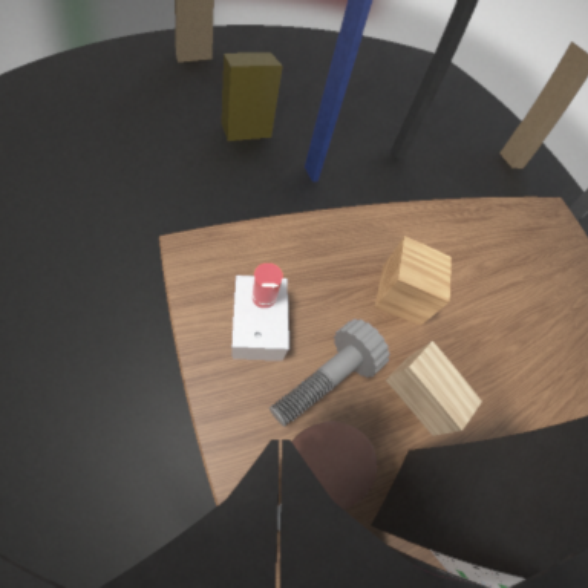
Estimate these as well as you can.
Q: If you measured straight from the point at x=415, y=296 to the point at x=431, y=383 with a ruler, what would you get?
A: 8.0 centimeters.
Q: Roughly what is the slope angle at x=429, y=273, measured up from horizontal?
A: 0 degrees.
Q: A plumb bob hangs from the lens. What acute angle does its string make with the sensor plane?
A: 60 degrees.
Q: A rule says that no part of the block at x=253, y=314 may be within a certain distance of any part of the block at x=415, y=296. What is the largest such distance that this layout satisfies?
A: 9.2 centimeters.
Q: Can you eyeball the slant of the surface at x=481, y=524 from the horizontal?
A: 90 degrees.
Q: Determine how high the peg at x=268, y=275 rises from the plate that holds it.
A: 3.5 centimeters.
